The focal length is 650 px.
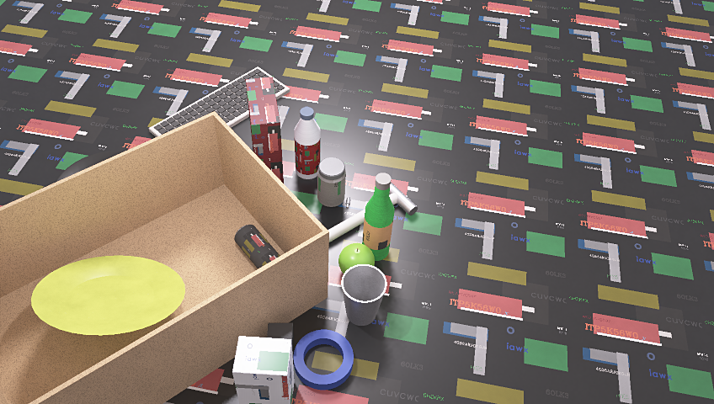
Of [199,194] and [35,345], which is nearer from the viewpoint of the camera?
[35,345]

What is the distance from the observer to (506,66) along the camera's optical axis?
6.164ft

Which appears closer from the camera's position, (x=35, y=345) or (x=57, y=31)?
(x=35, y=345)

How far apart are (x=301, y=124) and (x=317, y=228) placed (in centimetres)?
34.1

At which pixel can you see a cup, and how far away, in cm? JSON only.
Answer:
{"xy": [363, 289], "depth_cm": 132.0}

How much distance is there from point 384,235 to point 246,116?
556 millimetres

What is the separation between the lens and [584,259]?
1.44m

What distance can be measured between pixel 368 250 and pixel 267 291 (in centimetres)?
26.4

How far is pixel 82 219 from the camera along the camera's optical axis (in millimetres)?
1318

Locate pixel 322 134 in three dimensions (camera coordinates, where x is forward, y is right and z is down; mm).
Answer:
(1662, -87, -172)

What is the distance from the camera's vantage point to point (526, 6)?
2.08 meters

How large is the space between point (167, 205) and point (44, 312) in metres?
0.39

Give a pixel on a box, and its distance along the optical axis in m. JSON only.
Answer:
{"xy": [265, 124], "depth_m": 1.370}

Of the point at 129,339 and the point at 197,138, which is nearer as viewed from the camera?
the point at 129,339

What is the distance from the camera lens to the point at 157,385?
3.722ft

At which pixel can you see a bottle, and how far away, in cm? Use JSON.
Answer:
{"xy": [379, 218], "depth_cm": 130.6}

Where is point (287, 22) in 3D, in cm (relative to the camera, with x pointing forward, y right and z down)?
(196.9, -20.9, -54.1)

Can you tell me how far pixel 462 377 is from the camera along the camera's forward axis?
124.6cm

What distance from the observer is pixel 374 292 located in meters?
1.31

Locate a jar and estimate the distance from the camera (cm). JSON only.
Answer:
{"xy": [331, 182], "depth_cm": 143.6}

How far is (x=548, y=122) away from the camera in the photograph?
1.73 m
